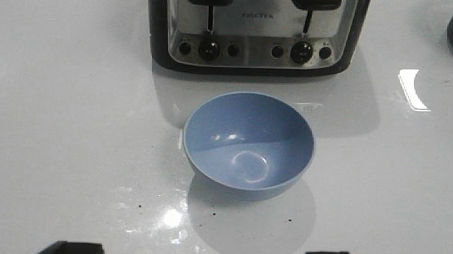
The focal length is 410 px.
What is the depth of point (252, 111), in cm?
46.6
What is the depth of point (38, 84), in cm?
54.2
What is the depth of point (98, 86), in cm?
54.2
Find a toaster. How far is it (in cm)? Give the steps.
Position in the image: (283, 37)
Edge pixels: (150, 38), (357, 38)
Apparent size = 357 - 150 = 207 px
True size ≈ 25.5 cm
Distance from the camera = focal length × true size / apparent size = 410 × 25.5 / 207 = 50.5 cm
